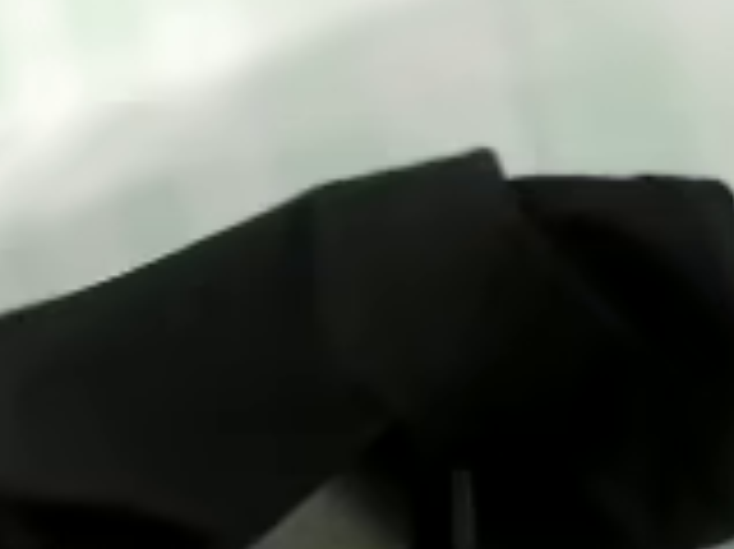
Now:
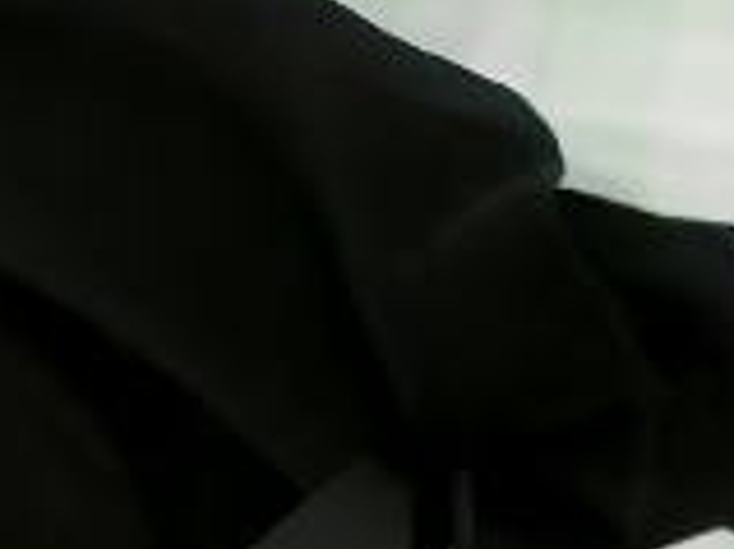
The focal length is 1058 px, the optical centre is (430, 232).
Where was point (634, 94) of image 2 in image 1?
out of view
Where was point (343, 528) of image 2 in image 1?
on the gripper
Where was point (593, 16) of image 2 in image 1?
out of view
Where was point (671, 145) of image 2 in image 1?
out of view
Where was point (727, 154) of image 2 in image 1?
out of view
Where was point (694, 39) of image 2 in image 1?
out of view
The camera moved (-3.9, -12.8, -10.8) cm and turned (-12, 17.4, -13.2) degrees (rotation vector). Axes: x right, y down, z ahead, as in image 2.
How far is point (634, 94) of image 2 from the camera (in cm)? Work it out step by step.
In image 1: out of view, so can't triangulate
Estimated depth ≈ 28.3 cm
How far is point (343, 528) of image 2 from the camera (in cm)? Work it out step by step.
In image 1: it moves with the camera, so can't triangulate
Estimated depth ≈ 14.0 cm
